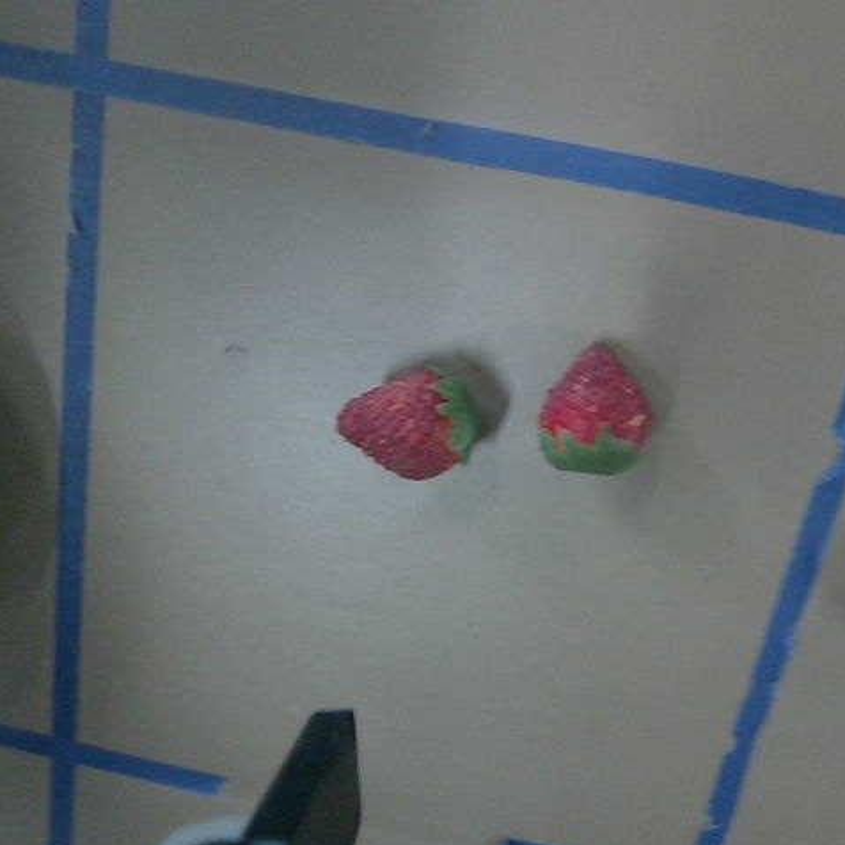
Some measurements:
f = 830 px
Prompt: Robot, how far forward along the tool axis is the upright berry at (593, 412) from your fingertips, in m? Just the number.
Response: 0.067

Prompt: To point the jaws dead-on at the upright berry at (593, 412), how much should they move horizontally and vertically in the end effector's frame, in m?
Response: right: 0.001, up: 0.055

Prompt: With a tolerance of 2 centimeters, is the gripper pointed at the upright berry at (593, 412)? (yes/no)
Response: no

